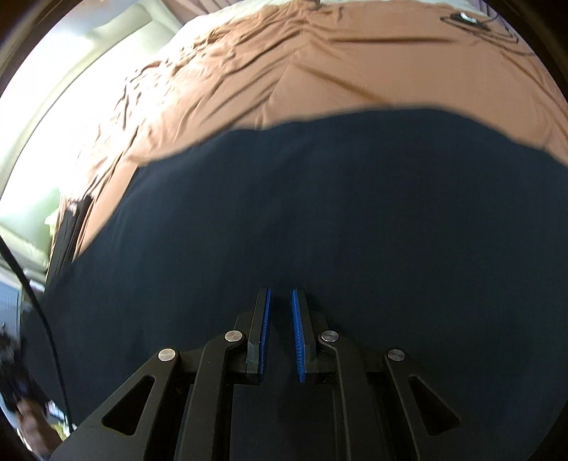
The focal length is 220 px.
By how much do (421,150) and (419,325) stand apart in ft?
0.370

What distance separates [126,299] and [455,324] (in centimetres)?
24.6

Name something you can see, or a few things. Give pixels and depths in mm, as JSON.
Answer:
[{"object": "dark navy garment", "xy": [319, 219], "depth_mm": 137}]

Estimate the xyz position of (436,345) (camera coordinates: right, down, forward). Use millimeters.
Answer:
(76, 52, 84)

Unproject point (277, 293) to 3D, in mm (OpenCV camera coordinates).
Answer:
(-3, 30, 129)

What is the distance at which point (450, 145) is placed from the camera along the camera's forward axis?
0.386 ft

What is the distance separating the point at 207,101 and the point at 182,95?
14.3cm

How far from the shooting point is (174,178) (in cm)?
22.4

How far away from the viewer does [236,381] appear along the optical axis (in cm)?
6.5

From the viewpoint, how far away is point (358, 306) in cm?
10.9

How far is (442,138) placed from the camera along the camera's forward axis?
0.400 feet

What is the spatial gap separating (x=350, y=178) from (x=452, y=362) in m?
0.126

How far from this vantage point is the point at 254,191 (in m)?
0.167

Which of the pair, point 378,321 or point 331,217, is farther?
point 331,217

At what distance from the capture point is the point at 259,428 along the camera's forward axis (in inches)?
3.60

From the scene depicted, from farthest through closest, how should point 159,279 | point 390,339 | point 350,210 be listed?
point 159,279 → point 350,210 → point 390,339

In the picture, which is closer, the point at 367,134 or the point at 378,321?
the point at 378,321

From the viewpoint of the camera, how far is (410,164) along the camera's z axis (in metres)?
0.126
